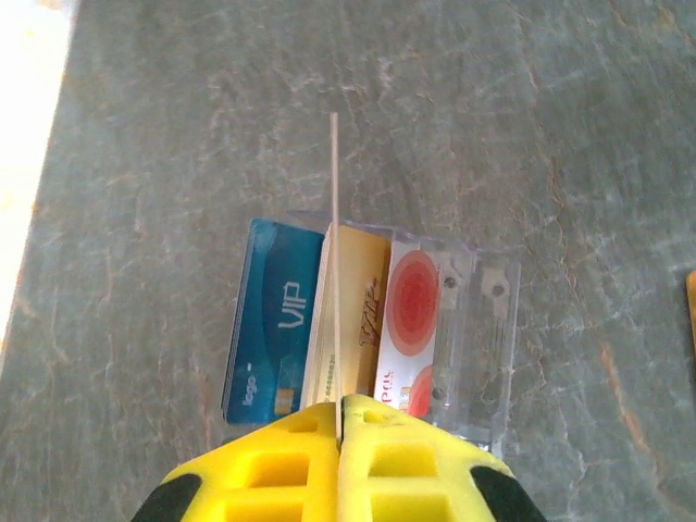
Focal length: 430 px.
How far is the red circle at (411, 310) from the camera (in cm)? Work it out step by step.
True size ~ 5.3 cm
Endpoints: (408, 356), (416, 251)
Apparent size = sqrt((416 - 408)**2 + (356 - 251)**2) = 105 px
Depth = focal length * true size / apparent size = 430 * 5.3 / 105 = 21.7 cm
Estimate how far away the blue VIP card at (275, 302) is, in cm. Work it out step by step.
True size ~ 8.8 cm
Endpoints: (257, 422), (287, 225)
Apparent size = sqrt((287 - 257)**2 + (422 - 225)**2) = 199 px
Depth = focal length * true size / apparent size = 430 * 8.8 / 199 = 19.0 cm
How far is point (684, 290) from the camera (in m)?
0.217
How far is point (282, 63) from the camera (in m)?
0.343
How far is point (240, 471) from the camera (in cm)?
6.6
